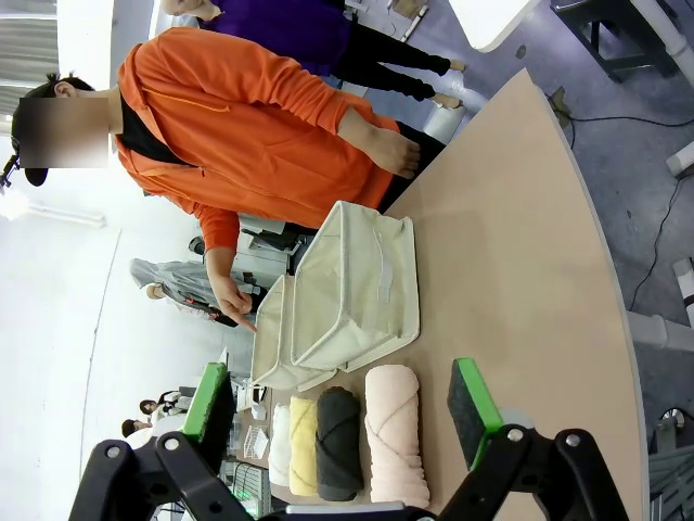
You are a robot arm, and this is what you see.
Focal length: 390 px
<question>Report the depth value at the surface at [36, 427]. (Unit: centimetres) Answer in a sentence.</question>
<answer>The camera is separated from the surface at [36, 427] by 329.6 cm.</answer>
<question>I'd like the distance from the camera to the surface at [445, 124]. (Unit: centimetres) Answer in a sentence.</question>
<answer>The camera sees the surface at [445, 124] at a depth of 210.5 cm.</answer>
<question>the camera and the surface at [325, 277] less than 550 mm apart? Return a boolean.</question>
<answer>false</answer>
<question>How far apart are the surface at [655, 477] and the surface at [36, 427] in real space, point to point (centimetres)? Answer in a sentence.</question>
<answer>The surface at [655, 477] and the surface at [36, 427] are 535.9 cm apart.</answer>
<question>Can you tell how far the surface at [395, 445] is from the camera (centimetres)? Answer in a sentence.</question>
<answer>The camera is separated from the surface at [395, 445] by 48.2 cm.</answer>
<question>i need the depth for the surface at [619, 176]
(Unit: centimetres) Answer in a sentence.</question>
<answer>From the lens, the surface at [619, 176] is about 108.3 cm away.</answer>
